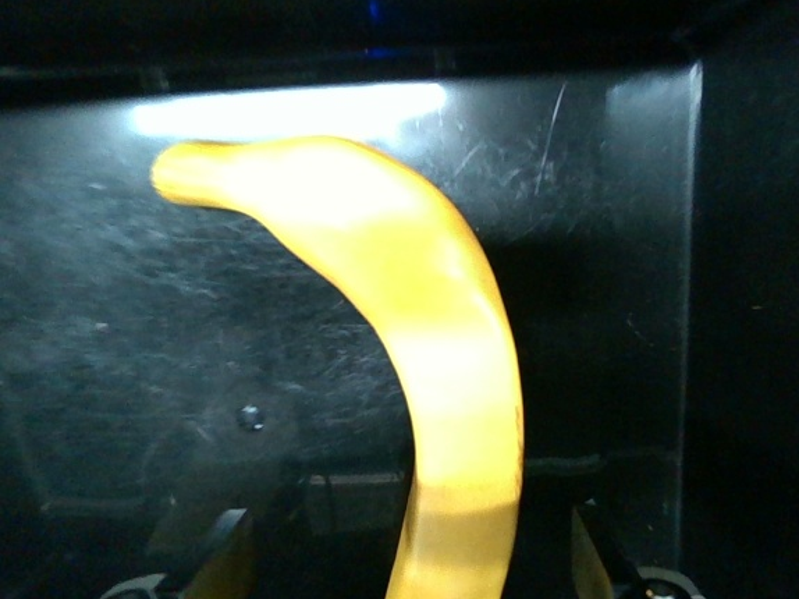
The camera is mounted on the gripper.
Prompt: Relative to the gripper's current aim, how far over and up or down is the banana at <446, 351>? A rough figure will do. Answer in a sentence.
Response: Move the gripper 0.01 meters to the right and 0.05 meters up.

